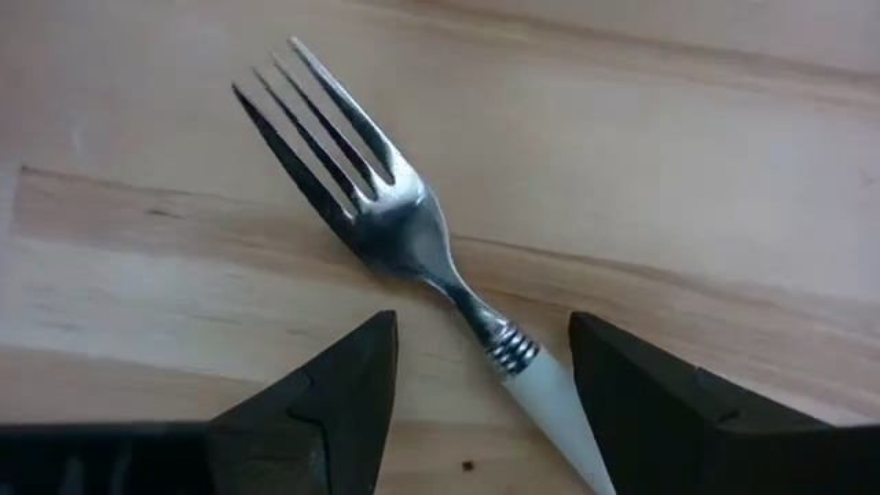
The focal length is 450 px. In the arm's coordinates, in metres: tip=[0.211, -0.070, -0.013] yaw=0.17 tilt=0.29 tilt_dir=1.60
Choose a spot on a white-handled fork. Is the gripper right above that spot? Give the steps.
White-handled fork: at (414, 239)
Spot straight below the gripper: (485, 329)
Offset right in the picture ~ -0.017 m
Offset up in the picture ~ 0.022 m
Picture right, in the arm's axes = (cos(yaw), sin(yaw)) = (cos(0.17), sin(0.17)) = (0.986, 0.169)
Picture up, in the arm's axes = (-sin(yaw), cos(yaw)) = (-0.169, 0.986)
Move = offset right * picture right + offset up * picture up = -0.017 * (0.986, 0.169) + 0.022 * (-0.169, 0.986) = (-0.020, 0.019) m
Target = tip + move = (0.211, -0.070) + (-0.020, 0.019) = (0.191, -0.051) m
Distance to move = sqrt((-0.020)**2 + 0.019**2) = 0.028 m
Lined up (within 0.02 m)? 0.028 >= 0.02, so no
